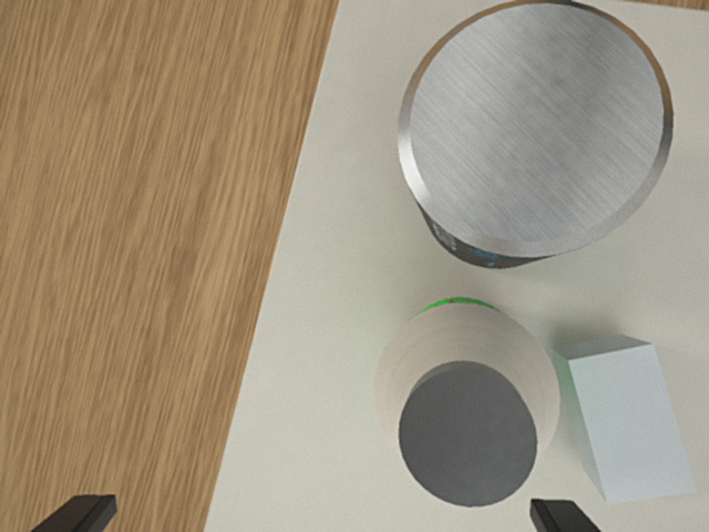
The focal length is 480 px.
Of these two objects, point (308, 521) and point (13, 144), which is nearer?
point (308, 521)

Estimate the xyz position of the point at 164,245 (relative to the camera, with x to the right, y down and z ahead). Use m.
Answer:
(-0.397, -0.043, 1.006)

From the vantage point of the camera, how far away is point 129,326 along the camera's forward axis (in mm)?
1016

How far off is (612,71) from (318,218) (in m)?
0.159

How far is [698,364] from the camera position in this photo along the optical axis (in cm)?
21.9

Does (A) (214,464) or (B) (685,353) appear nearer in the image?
(B) (685,353)

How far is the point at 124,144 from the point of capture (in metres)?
1.035

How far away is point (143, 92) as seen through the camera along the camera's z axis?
1.030 meters

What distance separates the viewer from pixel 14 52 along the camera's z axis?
3.620 feet

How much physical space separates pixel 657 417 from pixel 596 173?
116mm

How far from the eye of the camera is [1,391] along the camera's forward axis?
1076 millimetres

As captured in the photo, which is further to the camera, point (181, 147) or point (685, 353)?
point (181, 147)

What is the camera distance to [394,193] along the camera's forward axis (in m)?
0.250

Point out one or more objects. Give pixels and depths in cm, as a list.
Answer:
- can (533, 131): 13.2 cm
- block (623, 419): 19.0 cm
- bottle (466, 402): 10.6 cm

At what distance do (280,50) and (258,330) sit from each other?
33.59 inches

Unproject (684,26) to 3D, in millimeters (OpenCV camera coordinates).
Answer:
(154, -112, 225)

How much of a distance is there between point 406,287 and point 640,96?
5.57 inches

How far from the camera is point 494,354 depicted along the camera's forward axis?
0.127 metres
